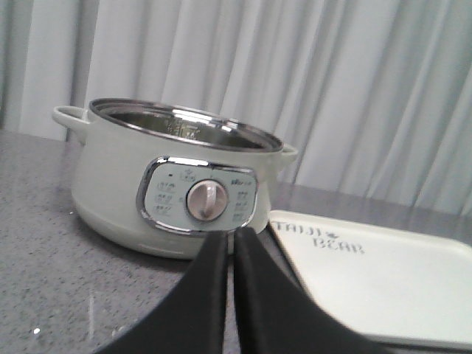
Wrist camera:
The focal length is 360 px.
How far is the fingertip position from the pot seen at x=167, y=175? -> Around 23 centimetres, I'd say.
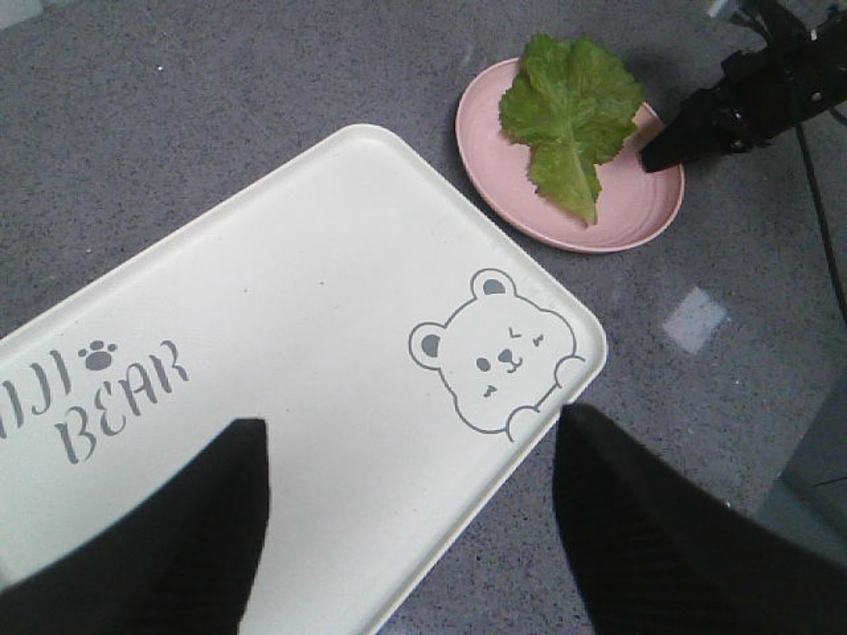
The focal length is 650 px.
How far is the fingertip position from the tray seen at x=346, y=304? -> Around 34 centimetres, I'd say.
